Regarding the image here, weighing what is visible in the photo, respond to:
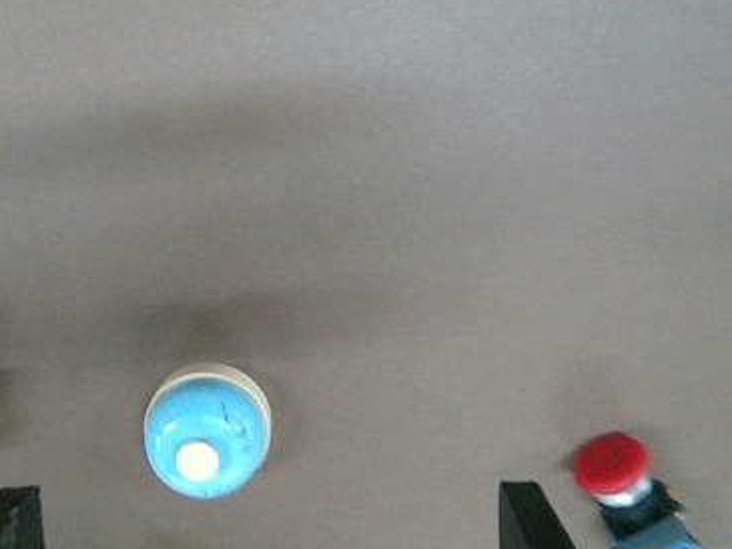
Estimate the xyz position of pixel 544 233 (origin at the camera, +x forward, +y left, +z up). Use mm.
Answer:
(387, -87, 21)

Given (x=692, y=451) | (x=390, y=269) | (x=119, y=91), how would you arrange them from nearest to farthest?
(x=119, y=91), (x=390, y=269), (x=692, y=451)

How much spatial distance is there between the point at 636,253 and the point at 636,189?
32 mm

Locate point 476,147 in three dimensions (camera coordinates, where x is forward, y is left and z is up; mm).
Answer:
(374, -53, 62)

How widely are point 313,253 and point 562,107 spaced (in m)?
0.14

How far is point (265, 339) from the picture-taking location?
39.5 cm

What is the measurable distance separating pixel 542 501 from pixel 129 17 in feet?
0.97

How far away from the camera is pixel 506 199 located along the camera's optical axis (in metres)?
0.38

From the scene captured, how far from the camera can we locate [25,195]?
0.37 metres

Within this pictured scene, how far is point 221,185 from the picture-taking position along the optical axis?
0.37 metres

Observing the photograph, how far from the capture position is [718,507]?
1.421ft

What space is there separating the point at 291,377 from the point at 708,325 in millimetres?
213

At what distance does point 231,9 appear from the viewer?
1.149 feet

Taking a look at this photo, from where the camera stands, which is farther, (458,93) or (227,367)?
(227,367)

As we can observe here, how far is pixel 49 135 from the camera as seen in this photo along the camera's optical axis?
0.36 meters

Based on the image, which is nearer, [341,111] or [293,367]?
[341,111]

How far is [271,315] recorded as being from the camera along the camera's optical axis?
1.286 ft

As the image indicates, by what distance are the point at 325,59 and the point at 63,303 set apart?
0.18 m

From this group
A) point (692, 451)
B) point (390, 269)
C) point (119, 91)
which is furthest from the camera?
point (692, 451)

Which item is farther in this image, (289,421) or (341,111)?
(289,421)

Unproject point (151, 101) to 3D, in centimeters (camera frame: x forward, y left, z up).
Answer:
(36.0, 10.2, 8.3)

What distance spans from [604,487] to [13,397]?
0.30 m

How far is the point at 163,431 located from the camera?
1.214 ft
